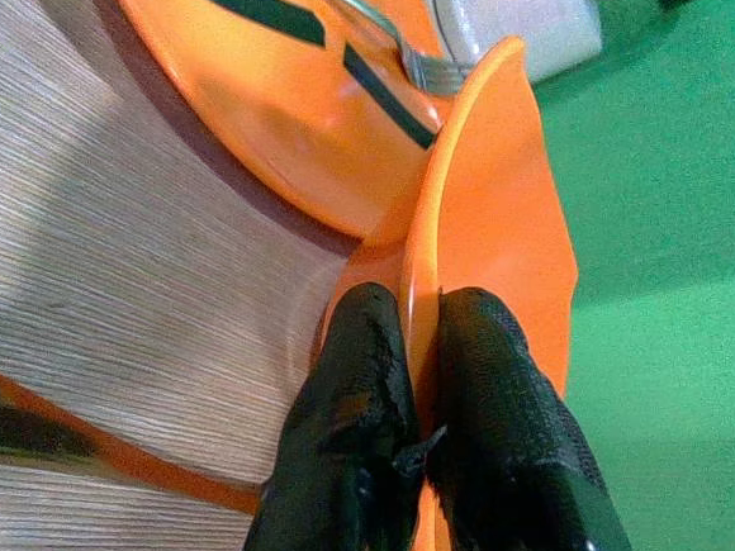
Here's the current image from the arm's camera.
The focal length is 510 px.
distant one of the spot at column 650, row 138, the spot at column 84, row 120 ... The spot at column 650, row 138
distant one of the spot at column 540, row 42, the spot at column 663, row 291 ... The spot at column 540, row 42
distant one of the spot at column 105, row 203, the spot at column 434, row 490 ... The spot at column 105, row 203
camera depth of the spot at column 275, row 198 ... 0.18 m
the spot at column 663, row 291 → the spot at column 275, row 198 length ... 0.23 m
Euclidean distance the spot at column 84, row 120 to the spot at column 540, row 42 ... 0.30 m
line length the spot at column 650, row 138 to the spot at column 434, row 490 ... 0.33 m
